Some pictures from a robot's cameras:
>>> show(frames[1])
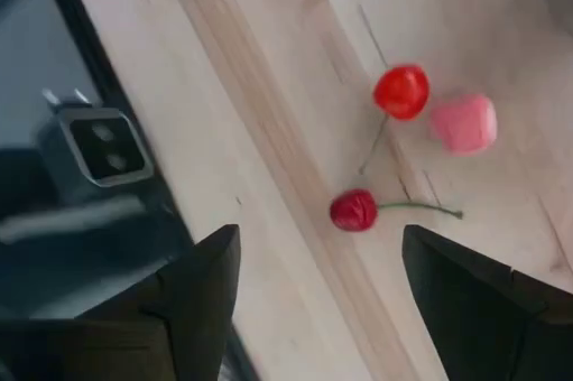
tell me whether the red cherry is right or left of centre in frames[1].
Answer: right
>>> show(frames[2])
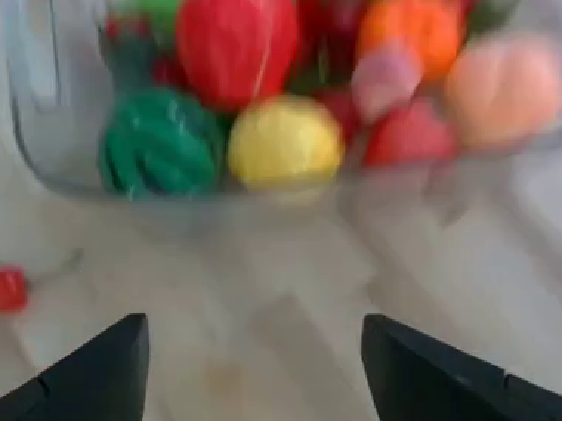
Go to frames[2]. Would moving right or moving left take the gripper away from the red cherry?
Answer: right
